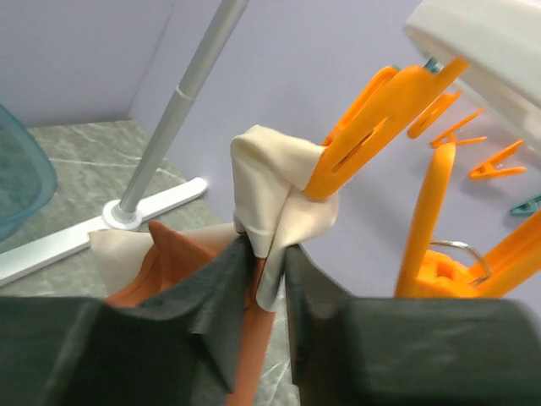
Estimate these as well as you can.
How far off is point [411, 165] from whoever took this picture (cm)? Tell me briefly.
Looking through the camera, point [411, 165] is about 45.1 cm away.
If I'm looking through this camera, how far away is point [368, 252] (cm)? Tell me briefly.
Point [368, 252] sits 51.2 cm from the camera.
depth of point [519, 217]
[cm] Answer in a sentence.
The estimated depth of point [519, 217] from the camera is 39.9 cm.
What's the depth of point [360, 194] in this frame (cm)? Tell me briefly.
The depth of point [360, 194] is 49.8 cm.
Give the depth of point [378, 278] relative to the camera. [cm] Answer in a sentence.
Relative to the camera, point [378, 278] sits at a depth of 51.4 cm.
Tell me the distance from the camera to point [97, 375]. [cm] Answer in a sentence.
The distance between the camera and point [97, 375] comes out to 4.0 cm.
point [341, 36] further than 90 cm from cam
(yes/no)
No.
